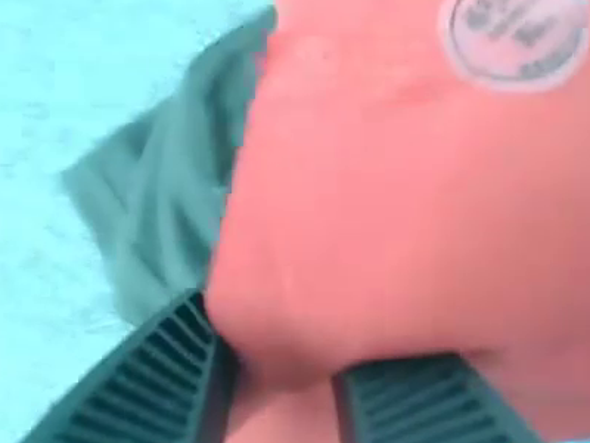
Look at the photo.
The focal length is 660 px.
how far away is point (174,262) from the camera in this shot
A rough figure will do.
28 cm
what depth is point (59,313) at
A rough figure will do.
30 cm
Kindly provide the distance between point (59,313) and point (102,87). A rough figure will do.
10 cm
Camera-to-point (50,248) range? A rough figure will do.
30 cm
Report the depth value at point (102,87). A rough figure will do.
30 cm
